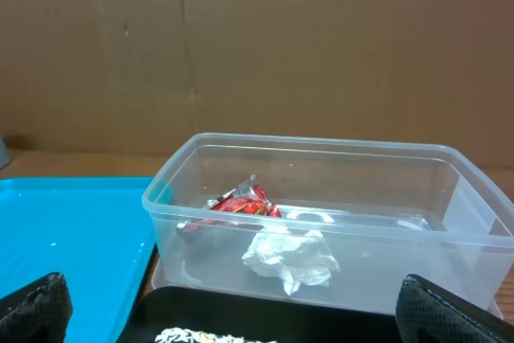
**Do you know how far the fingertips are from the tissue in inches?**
8.4 inches.

